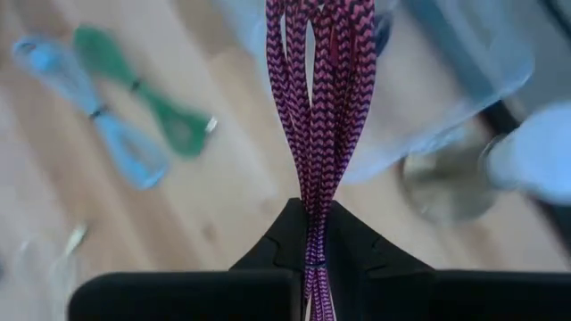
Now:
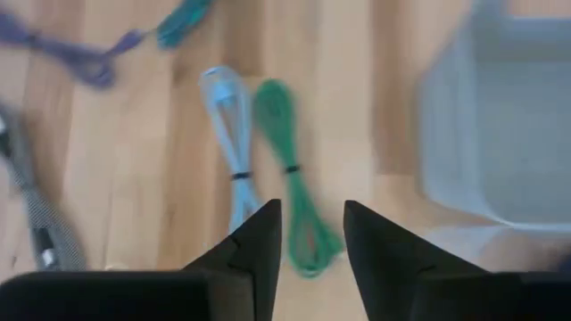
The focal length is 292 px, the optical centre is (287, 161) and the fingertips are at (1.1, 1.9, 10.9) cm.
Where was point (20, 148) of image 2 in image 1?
out of view
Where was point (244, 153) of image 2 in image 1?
[90, 94]
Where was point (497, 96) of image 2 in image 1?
out of view
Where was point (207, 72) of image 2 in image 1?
[19, 47]
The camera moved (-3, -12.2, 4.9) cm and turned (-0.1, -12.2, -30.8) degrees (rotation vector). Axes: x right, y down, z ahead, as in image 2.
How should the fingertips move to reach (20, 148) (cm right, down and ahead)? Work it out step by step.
In image 1: out of view, so can't triangulate
Estimated depth ≈ 23.5 cm
Right of the camera ≈ -21.7 cm
Down from the camera ≈ -1.1 cm
From the fingertips = (right, down, depth) − fingertips = (-21.7, -1.1, 23.5) − (1.1, 1.9, 10.9) = (-22.8, -3.0, 12.6) cm
Would closing now pinch that exact spot? no
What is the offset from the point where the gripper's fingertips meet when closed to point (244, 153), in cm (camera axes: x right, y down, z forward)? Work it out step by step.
In image 1: (90, 94)
Lens distortion: small
Without the rotation = (90, 94) rotated by (0.1, 12.2, 30.8) degrees = (222, 32)
Parallax in y = 32 − 153 = -121 px
Pixels from centre = 32 − 161 = -129 px
Depth = (focal length × move down − pixels from centre × move ahead) / parallax = (292 × (-12.2) − (-129) × 4.9) / (-121) = (-3562.4 − (-632.1)) / (-121) = -2930.3 / (-121) = 24.2 cm
Right of the camera = (x − centre x) × depth / focal length = (244 − 287) × 24.2 / 292 = -3.6 cm
Down from the camera = (y − centre y) × depth / focal length = (153 − 161) × 24.2 / 292 = -0.7 cm
From the fingertips = (right, down, depth) − fingertips = (-3.6, -0.7, 24.2) − (1.1, 1.9, 10.9) = (-4.7, -2.6, 13.3) cm
Would closing now pinch that exact spot? no
